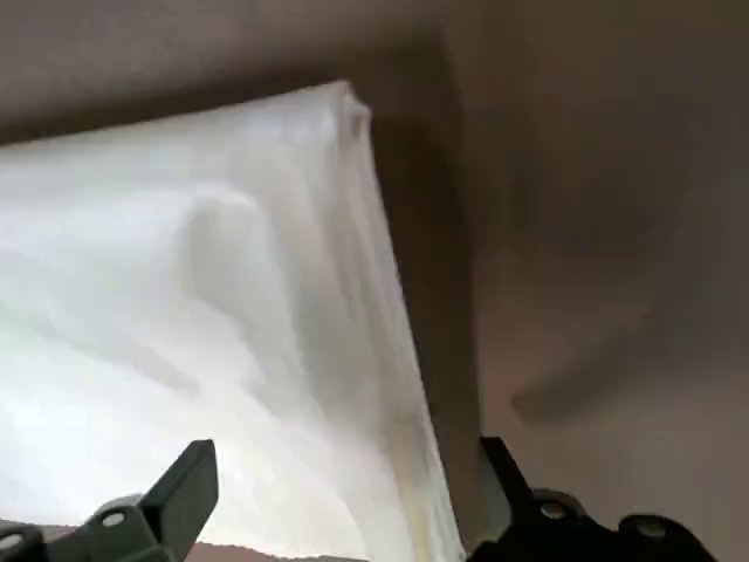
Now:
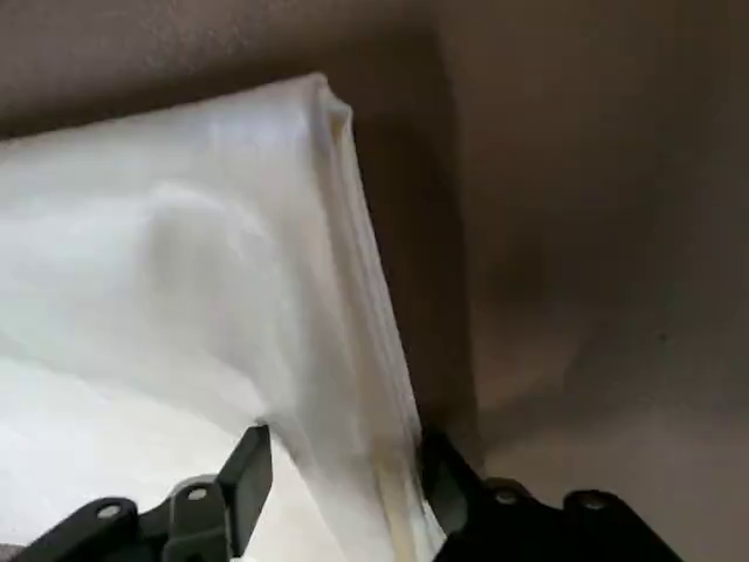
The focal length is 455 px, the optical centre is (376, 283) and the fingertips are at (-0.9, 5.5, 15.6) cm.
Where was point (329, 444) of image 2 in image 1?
[341, 413]
